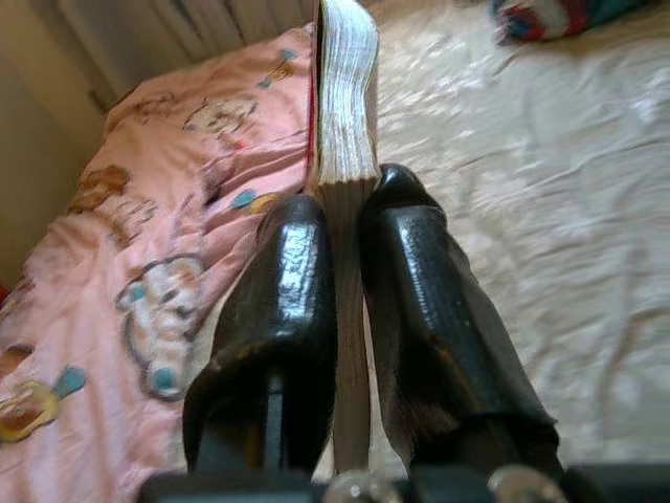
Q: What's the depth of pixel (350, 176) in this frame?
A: Estimated at 3.1 inches.
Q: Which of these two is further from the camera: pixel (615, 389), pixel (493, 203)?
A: Farther: pixel (493, 203)
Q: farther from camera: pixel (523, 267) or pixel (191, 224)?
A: Pixel (191, 224) is the more distant one.
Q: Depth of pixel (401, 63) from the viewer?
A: About 36.6 inches.
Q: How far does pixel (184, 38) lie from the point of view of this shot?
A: Somewhere near 50.0 inches.
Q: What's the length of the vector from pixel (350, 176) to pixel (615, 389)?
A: I'd say 16.1 inches.
